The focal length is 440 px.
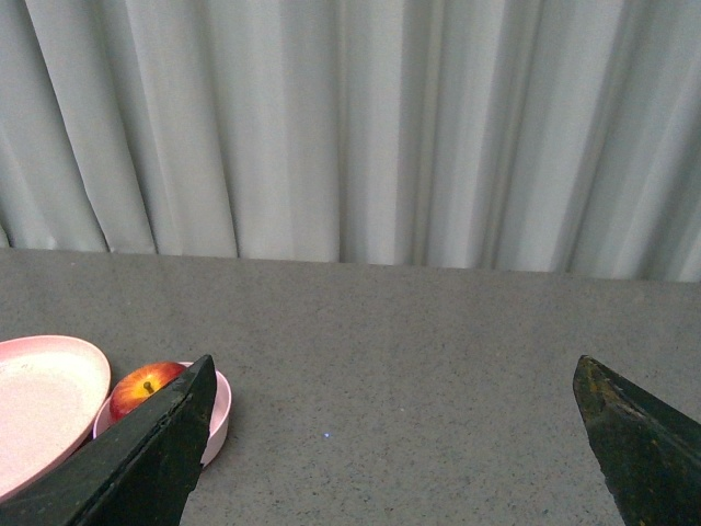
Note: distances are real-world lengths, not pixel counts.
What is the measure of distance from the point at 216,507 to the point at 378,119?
509mm

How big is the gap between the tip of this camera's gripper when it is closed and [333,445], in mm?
354

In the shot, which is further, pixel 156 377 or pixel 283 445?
pixel 283 445

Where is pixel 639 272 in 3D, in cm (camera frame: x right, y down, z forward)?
(47.1, 0.6, 70.8)

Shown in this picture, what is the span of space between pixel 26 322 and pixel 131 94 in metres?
0.35

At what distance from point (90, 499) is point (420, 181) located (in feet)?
2.19

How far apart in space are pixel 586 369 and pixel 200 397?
0.274ft

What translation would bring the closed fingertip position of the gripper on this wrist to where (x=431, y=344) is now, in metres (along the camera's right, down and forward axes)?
(0.092, 0.073, 0.446)

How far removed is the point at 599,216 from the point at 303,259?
0.48 m

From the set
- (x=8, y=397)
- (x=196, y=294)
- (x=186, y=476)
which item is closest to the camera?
(x=186, y=476)

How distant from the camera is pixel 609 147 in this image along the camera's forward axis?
25.32 inches

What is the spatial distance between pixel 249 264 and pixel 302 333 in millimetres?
207

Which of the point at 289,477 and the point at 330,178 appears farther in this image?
the point at 330,178

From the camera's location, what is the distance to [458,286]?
26.24 inches

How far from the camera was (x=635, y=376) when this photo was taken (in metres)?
0.50

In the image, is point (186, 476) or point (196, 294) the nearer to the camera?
point (186, 476)

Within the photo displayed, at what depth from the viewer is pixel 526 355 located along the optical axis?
1.735ft

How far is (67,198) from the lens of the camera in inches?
27.86

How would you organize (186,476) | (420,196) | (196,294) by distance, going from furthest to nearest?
(420,196), (196,294), (186,476)

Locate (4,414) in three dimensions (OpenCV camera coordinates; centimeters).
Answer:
(-36.4, 15.4, 45.4)

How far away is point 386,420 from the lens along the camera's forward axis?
446 mm

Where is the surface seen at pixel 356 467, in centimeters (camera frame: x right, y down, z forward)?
(0.5, 18.3, 40.0)

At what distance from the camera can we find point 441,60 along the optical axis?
60.2 centimetres

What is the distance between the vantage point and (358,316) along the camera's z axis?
1.972ft

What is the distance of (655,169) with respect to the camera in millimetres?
611

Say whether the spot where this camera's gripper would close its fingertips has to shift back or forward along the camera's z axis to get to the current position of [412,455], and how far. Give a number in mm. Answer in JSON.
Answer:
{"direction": "forward", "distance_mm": 311}

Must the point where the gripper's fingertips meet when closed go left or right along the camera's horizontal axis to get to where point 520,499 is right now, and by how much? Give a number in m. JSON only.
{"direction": "right", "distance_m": 0.138}
